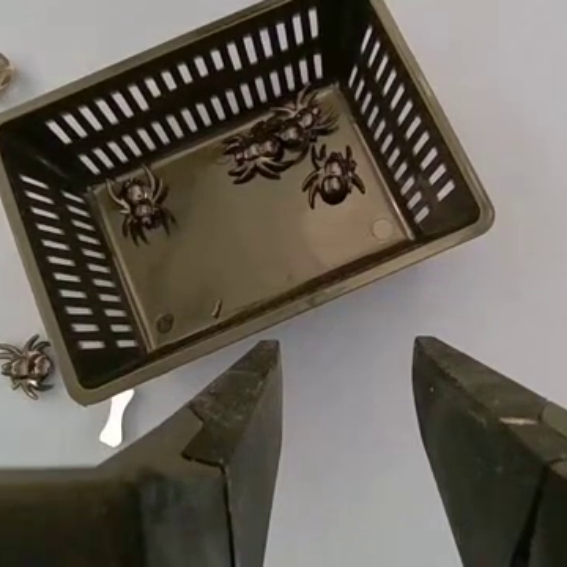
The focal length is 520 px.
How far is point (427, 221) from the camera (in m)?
0.21
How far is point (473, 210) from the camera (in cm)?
17.4
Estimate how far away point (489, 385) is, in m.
0.08
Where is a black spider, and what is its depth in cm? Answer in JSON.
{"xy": [24, 361], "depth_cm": 22.6}
